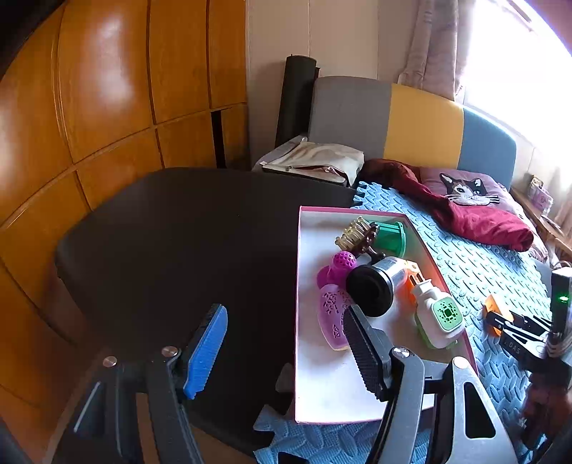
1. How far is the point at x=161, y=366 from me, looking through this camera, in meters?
It's 0.06 m away.
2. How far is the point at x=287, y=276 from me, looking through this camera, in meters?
It's 0.29 m away.
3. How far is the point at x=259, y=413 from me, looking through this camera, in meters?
It's 0.16 m away.
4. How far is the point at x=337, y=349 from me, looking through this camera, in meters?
It's 0.19 m away.
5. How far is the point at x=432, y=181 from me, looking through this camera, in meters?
It's 0.71 m away.
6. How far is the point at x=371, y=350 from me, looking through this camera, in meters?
It's 0.08 m away.
